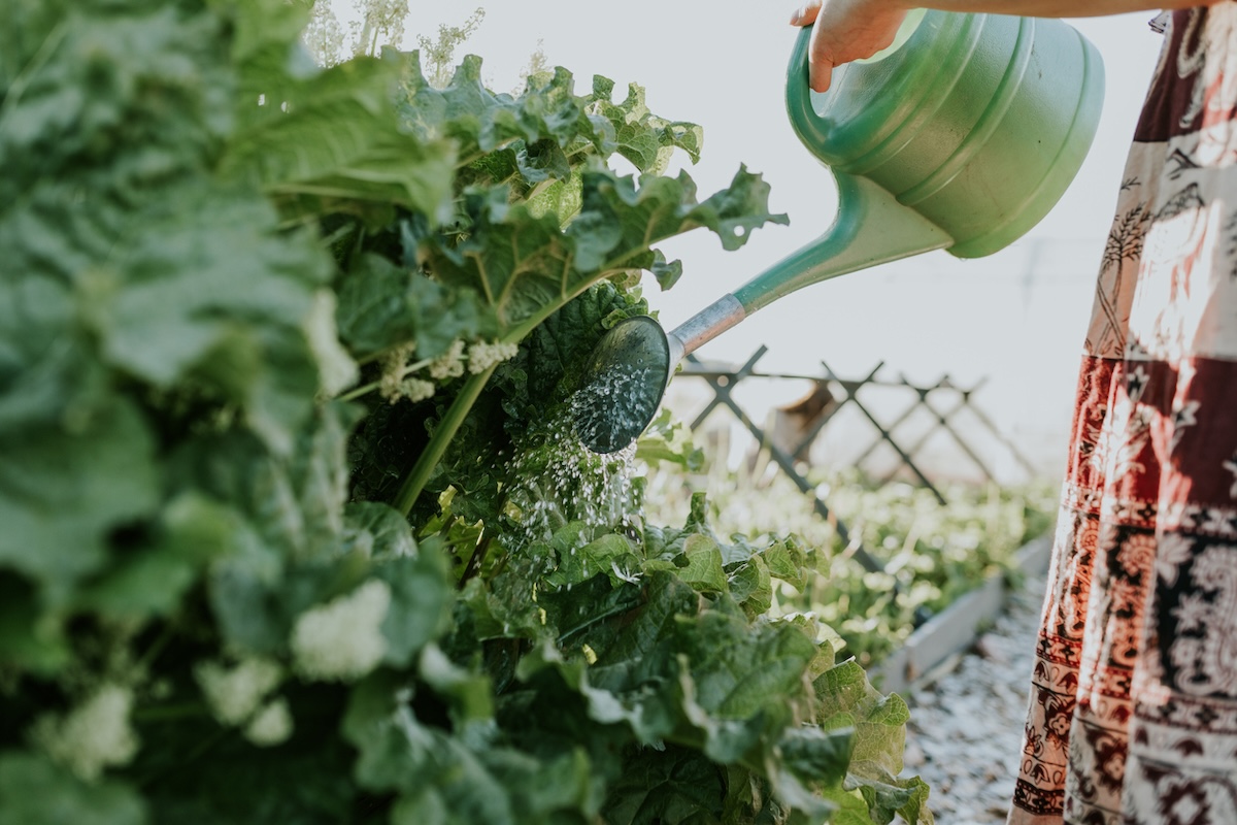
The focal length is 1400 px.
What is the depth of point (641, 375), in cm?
122.5
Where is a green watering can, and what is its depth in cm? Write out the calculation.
Location: (896, 177)
Endpoints: (576, 415), (1081, 36)
Apparent size = √((1081 - 576)² + (415 - 36)²) = 631 px
Physical size ≈ 61.7 cm
Depth = focal length × physical size / apparent size = 1400 × 61.7 / 631 = 136.9 cm
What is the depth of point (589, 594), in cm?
117.1
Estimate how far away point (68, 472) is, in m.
0.75
